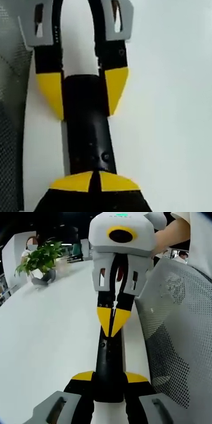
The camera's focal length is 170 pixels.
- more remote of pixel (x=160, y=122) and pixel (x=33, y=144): pixel (x=160, y=122)
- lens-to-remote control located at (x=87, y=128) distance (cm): 14.5
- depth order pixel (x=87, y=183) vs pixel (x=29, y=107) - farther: pixel (x=29, y=107)
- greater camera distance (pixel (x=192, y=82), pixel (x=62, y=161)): pixel (x=192, y=82)
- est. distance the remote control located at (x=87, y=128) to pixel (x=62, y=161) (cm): 3.9
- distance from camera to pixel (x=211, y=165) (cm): 15.8
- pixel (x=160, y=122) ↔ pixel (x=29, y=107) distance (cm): 13.6
